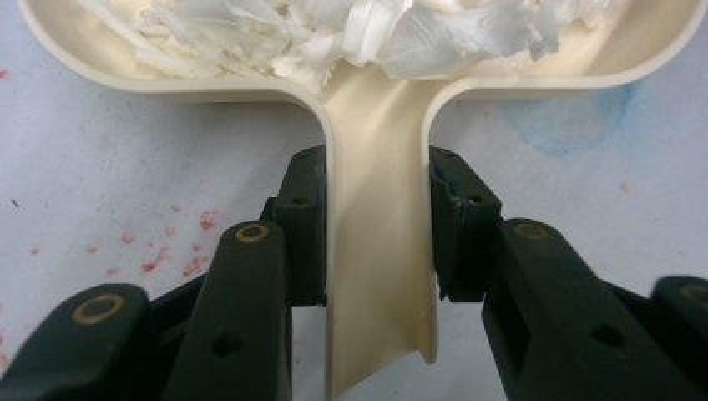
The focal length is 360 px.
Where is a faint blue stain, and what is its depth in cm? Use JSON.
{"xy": [561, 126], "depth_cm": 12.4}
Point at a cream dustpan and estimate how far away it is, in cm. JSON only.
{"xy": [374, 111], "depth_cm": 10.2}
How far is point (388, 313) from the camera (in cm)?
9.6
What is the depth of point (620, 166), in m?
0.127
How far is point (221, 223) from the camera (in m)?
0.121
